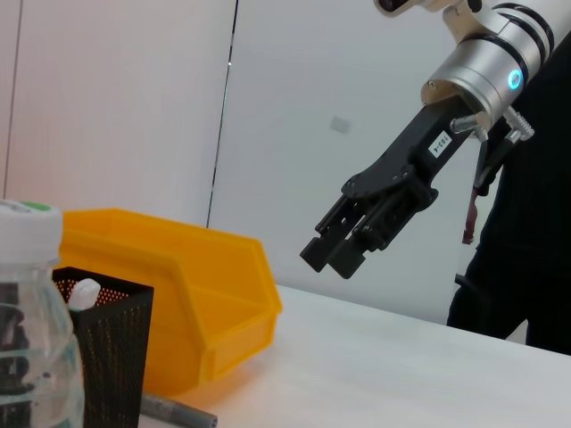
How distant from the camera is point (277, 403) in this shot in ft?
1.513

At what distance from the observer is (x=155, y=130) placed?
0.735 metres

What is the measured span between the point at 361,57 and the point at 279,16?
0.149m

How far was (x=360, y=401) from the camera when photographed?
0.489m

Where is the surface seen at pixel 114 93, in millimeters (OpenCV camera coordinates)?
(-195, -146, 648)

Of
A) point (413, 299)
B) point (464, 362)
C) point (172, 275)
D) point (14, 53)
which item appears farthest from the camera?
point (413, 299)

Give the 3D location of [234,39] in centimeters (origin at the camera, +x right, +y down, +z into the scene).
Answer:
(-7.4, -28.6, 88.3)

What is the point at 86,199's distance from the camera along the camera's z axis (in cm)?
63.6

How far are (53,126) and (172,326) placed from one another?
0.935 ft

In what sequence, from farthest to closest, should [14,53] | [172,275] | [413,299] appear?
[413,299] → [14,53] → [172,275]

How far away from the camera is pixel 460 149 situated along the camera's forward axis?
786mm

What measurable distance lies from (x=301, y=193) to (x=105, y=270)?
1.524 ft

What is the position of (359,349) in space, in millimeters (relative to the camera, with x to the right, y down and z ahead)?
(92, 152, 622)

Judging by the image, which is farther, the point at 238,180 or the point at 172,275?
the point at 238,180

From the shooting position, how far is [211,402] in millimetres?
446

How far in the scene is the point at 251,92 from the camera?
2.878ft

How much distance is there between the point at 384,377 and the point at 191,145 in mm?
455

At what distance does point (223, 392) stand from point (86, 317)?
202mm

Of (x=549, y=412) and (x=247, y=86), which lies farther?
(x=247, y=86)

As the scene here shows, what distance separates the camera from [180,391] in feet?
1.363

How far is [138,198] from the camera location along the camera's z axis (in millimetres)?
730

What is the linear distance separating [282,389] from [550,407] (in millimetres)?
270

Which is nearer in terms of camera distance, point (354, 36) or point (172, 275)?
point (172, 275)
